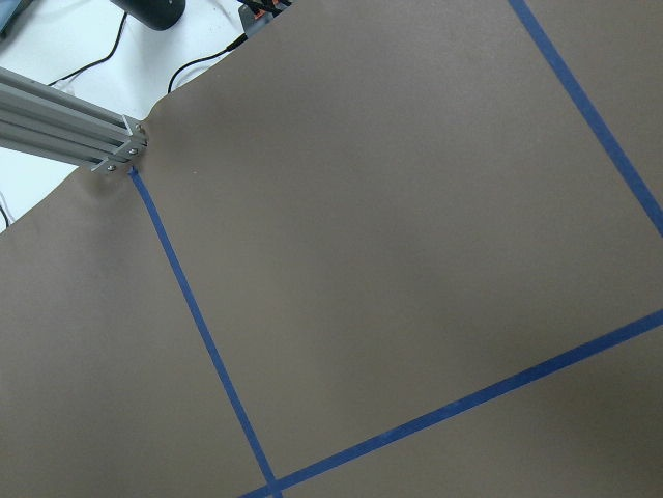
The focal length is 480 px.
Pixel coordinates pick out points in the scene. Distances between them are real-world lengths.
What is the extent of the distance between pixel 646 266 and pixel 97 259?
532 millimetres

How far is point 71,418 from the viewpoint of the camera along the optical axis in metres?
0.543

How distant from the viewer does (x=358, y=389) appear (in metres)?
0.428

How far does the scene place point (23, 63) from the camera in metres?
0.748

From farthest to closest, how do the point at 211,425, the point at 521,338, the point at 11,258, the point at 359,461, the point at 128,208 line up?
the point at 11,258
the point at 128,208
the point at 211,425
the point at 359,461
the point at 521,338

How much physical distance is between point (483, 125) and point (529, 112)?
0.037 m

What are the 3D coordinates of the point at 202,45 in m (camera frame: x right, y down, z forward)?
(-0.169, -0.264, 0.625)

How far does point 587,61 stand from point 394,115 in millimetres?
157

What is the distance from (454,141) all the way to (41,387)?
535 mm

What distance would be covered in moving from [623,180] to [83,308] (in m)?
0.550

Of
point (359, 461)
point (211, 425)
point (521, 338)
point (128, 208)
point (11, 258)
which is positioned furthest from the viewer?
point (11, 258)

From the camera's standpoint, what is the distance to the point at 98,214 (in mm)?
541

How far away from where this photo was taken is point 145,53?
25.99 inches

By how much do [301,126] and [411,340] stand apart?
225 millimetres

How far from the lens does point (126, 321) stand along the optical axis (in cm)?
52.1

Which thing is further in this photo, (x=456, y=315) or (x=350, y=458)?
(x=350, y=458)

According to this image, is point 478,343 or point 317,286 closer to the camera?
point 478,343

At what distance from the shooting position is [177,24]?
25.31 inches

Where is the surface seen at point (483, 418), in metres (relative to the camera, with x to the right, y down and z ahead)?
(0.124, 0.140, 0.390)

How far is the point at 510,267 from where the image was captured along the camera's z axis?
1.274ft

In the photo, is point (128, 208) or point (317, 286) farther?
point (128, 208)

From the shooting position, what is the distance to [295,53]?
0.464 meters

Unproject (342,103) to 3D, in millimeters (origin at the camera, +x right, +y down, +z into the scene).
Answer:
(10, -134, 445)
